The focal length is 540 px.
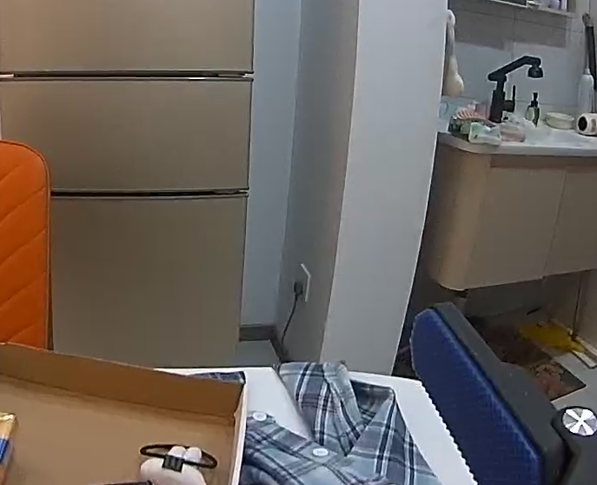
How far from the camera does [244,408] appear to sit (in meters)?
0.399

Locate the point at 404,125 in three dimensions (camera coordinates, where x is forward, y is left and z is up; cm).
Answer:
(123.6, -25.8, 26.8)

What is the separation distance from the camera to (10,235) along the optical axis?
596 mm

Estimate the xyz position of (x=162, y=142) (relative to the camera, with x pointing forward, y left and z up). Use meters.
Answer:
(1.024, 0.269, 0.197)

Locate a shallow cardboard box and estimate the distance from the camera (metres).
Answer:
[103,372], 0.425 metres

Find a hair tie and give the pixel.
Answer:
(180, 464)

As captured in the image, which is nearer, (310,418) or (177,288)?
(310,418)

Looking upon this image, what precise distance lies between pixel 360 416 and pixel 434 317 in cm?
36.6

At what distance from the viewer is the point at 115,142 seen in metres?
0.997

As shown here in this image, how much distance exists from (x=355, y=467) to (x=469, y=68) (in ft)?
5.219

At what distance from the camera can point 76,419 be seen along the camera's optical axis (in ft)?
1.319

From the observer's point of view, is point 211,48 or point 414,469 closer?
point 414,469

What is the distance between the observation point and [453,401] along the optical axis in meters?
0.099

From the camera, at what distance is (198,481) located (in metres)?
0.345

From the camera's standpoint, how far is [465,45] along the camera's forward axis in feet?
5.441

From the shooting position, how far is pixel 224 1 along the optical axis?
952mm

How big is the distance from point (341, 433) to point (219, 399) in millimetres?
108

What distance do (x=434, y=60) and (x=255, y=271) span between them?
0.913 m

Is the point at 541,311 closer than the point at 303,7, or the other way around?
the point at 303,7
